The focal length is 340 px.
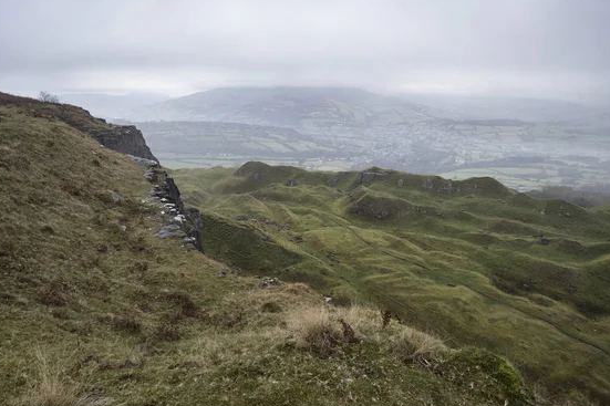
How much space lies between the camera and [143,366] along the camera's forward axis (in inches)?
404

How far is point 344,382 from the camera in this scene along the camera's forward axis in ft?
28.4

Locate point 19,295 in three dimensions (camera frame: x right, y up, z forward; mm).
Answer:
(-11878, -3865, 13748)

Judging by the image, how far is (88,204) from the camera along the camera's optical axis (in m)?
26.9

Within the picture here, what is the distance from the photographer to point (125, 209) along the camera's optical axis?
96.6 feet

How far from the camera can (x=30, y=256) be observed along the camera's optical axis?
55.7 feet

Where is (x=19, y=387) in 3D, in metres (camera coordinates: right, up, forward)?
(-7.04, -4.55, 8.19)

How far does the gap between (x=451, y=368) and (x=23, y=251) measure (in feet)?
66.0

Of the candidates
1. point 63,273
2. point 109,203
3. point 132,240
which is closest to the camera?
point 63,273

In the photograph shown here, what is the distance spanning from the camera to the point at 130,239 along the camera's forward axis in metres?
24.5

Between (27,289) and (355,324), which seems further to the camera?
(27,289)

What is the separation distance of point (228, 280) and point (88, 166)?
22396mm

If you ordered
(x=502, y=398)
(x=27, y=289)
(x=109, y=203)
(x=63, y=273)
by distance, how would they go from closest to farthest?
(x=502, y=398) < (x=27, y=289) < (x=63, y=273) < (x=109, y=203)

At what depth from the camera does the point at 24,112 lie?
4854cm

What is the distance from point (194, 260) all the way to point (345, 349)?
17.2m

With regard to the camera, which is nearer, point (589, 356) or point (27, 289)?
point (27, 289)

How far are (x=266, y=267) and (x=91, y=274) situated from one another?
201ft

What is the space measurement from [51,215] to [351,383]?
23.1m

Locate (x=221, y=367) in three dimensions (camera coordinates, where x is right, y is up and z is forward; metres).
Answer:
(-2.29, -4.53, 9.24)

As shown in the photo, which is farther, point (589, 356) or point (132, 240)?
point (589, 356)

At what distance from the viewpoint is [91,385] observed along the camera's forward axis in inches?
337

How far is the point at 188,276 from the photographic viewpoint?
71.9ft

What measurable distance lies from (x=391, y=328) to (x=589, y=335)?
93854mm
